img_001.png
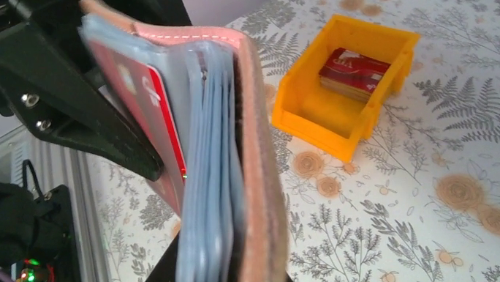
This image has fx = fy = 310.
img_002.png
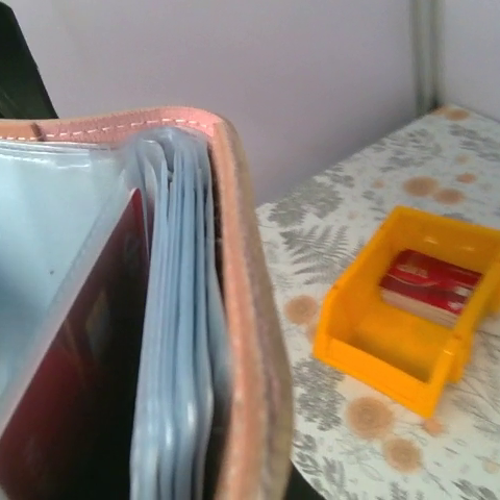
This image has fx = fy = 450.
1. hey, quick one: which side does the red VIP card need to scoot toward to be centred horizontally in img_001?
right
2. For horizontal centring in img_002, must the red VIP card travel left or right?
left
